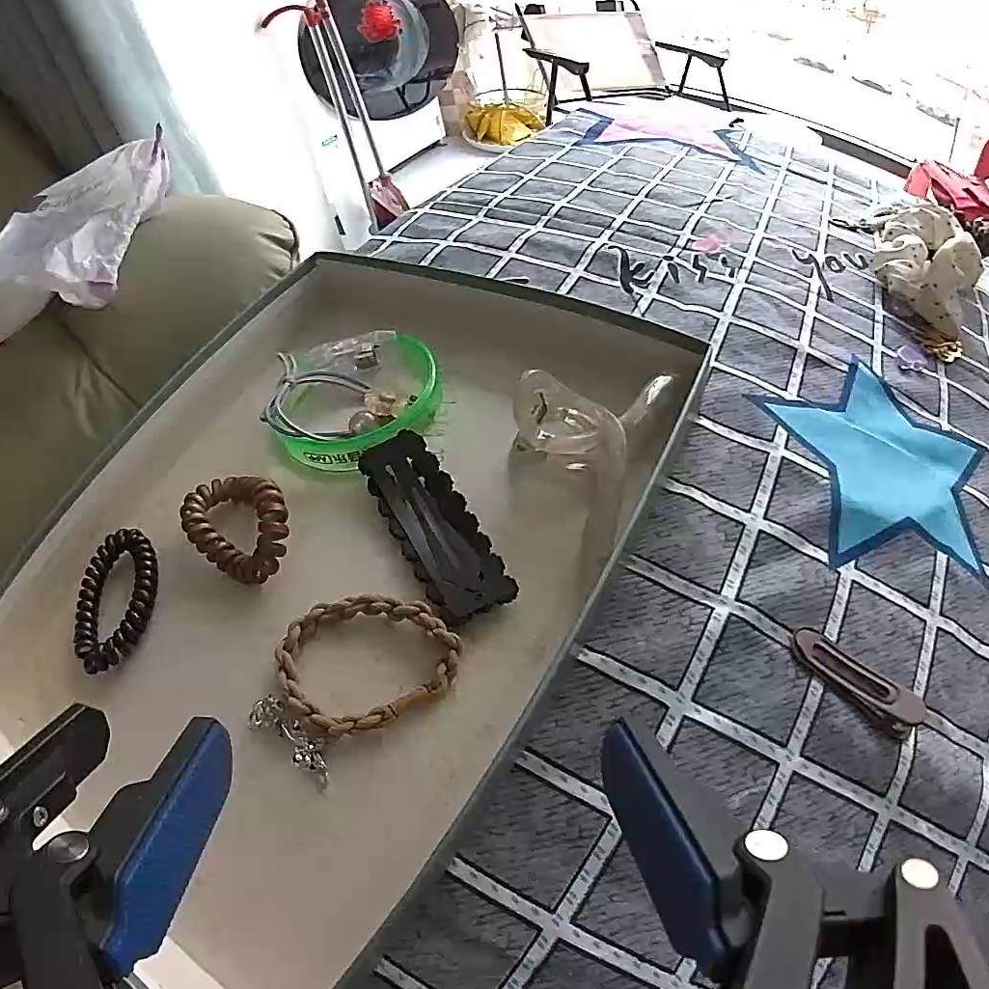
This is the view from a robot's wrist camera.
A guess about which side of the brown clip near (x=893, y=708) the black hair clip near (x=459, y=569) is on turned out correct. Which side was guessed, left or right?
left
If someone looks at this photo as it is, which side, left or right, should they search for the brown clip near (x=893, y=708)?
right
